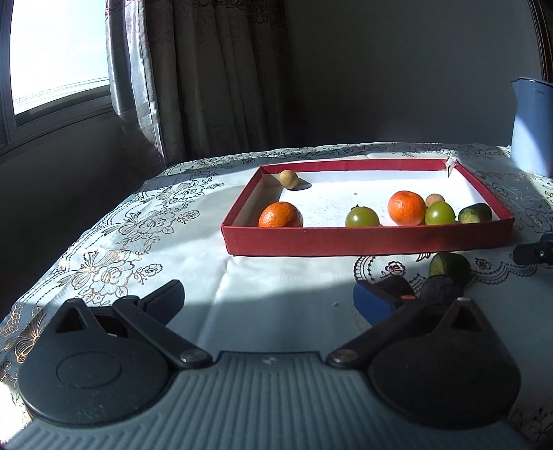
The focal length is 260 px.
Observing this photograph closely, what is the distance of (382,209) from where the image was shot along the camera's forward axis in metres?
0.299

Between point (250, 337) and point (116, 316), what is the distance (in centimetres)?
10.9

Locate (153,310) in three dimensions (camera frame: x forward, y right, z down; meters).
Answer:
(0.102, -0.052, 0.041)

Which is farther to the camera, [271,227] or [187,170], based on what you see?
[187,170]

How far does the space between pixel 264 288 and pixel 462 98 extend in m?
1.374

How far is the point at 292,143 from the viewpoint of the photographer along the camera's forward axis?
128.3cm

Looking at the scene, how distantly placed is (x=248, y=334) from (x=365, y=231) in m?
0.129

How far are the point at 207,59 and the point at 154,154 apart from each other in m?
0.350

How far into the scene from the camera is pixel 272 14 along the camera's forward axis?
0.986 m

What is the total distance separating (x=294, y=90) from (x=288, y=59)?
173 millimetres

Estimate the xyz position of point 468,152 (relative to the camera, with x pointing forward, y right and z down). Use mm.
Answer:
(489, 503, -167)

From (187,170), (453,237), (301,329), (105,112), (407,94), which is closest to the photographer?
(301,329)

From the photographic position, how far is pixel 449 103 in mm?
957

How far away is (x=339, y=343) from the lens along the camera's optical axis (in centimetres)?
15.3

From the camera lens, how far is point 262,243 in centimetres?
24.1

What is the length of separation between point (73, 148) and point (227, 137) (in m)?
0.510

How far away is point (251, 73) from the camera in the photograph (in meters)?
0.871

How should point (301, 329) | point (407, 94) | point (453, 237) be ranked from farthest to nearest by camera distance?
point (407, 94)
point (453, 237)
point (301, 329)

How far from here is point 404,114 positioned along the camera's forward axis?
3.544ft

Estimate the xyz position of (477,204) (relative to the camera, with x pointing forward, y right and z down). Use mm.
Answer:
(214, 229, -16)

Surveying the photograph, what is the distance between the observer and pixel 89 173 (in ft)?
2.067

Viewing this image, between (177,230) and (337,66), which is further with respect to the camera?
(337,66)
